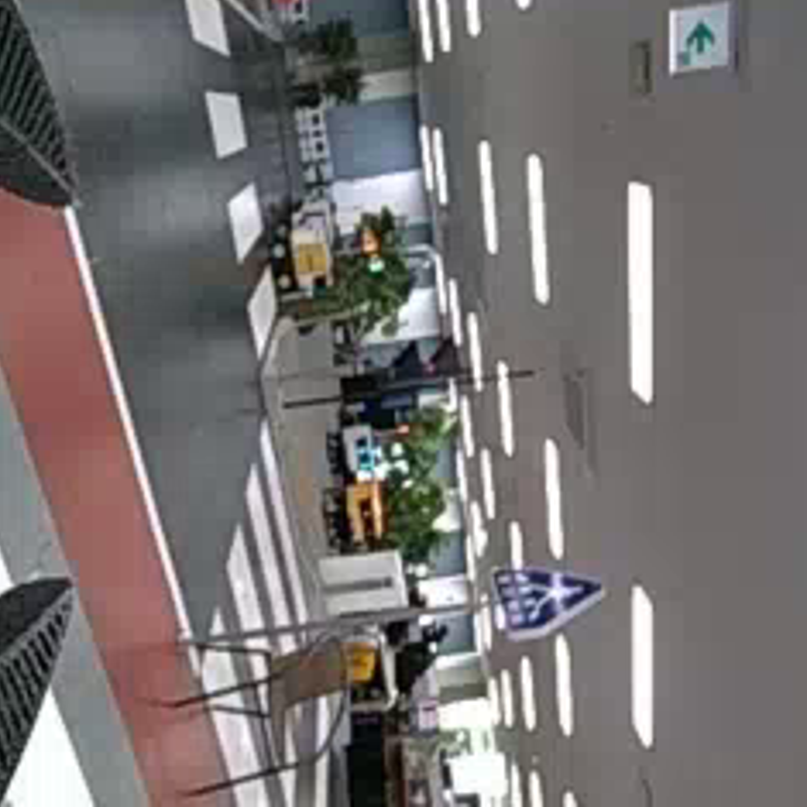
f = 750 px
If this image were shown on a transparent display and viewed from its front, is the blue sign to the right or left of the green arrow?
left
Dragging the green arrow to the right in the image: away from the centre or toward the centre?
away from the centre
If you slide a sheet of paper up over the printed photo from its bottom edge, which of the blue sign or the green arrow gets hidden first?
the blue sign
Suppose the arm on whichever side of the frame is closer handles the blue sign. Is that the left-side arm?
no
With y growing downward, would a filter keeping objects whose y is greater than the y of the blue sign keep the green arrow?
no
